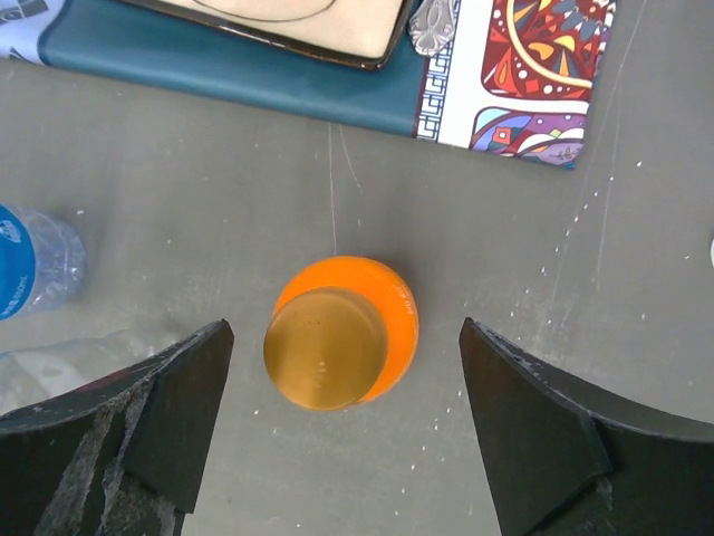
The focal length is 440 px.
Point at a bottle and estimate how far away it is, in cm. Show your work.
Location: (42, 257)
Edges: (42, 213), (42, 310)
Apparent span = 310 - 213 = 97 px
True span: about 5.7 cm
Distance from the camera = focal length * true span / apparent span = 440 * 5.7 / 97 = 25.9 cm
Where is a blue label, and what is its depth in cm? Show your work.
Location: (16, 245)
Edges: (17, 220), (17, 312)
Apparent span = 312 - 220 = 92 px
True span: about 4.9 cm
Distance from the camera = focal length * true span / apparent span = 440 * 4.9 / 92 = 23.4 cm
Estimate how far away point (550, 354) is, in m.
0.244
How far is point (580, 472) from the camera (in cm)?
7.4
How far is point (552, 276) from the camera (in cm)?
24.3
